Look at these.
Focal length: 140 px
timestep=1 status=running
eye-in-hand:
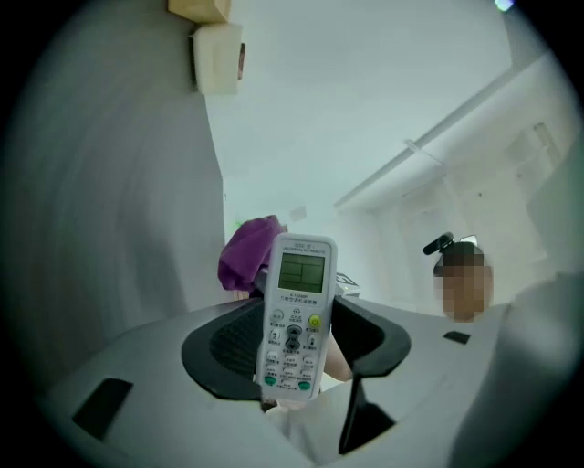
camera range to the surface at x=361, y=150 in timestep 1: 33.5in
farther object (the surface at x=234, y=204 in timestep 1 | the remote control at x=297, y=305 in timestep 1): the surface at x=234, y=204 in timestep 1
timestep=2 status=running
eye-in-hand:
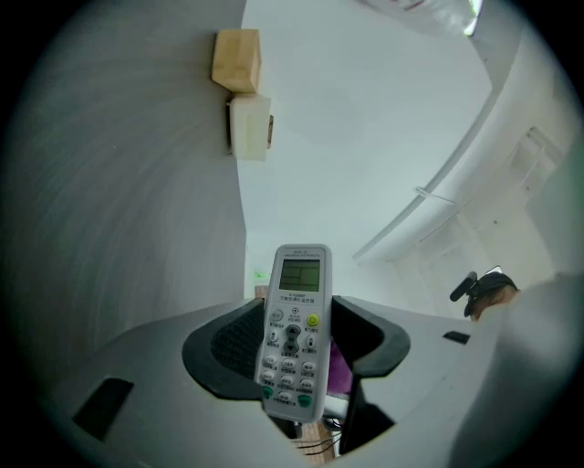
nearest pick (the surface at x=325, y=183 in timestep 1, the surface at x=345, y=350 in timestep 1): the surface at x=345, y=350 in timestep 1
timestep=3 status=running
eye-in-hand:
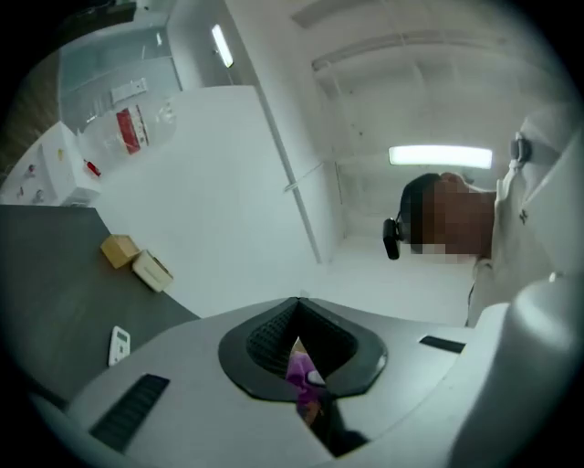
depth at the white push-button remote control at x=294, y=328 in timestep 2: 3.3in
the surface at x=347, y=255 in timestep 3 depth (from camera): 88.3in
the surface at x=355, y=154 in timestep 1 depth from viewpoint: 35.0in
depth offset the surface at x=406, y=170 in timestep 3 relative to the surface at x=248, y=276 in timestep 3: 15.8in
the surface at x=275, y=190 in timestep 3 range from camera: 48.7in
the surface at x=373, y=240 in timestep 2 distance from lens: 58.7in
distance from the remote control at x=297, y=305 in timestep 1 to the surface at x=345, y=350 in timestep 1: 1.7in
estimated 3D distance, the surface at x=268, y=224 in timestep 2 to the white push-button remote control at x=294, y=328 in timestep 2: 36.7in
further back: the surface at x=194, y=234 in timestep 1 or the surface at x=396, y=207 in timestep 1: the surface at x=396, y=207 in timestep 1
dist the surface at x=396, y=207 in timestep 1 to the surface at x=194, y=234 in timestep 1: 103.8in
